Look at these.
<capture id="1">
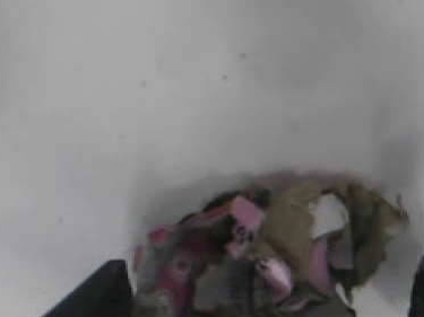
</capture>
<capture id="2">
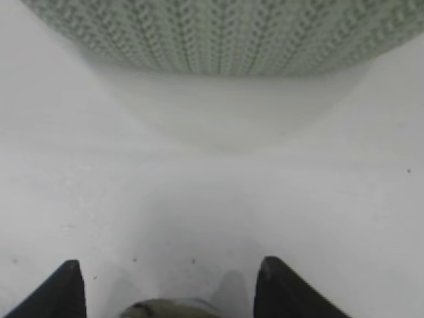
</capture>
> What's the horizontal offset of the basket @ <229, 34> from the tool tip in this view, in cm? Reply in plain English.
Measured left/right from the fingertips, the basket @ <229, 34> sits 1.6 centimetres right.
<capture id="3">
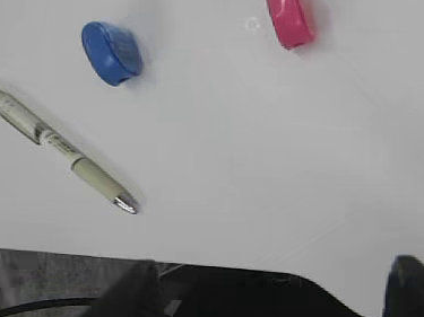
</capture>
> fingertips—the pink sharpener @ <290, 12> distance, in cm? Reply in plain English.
Distance from the fingertips to the pink sharpener @ <290, 12>: 21.5 centimetres.
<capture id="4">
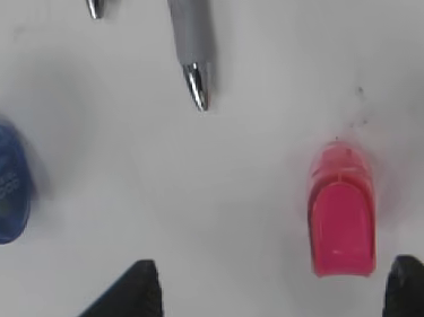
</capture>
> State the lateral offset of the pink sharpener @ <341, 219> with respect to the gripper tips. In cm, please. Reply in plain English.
Measured left/right from the fingertips, the pink sharpener @ <341, 219> sits 2.1 centimetres right.
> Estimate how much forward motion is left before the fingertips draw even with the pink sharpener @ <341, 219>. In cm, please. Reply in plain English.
The gripper's remaining advance to be level with the pink sharpener @ <341, 219> is 3.3 centimetres.
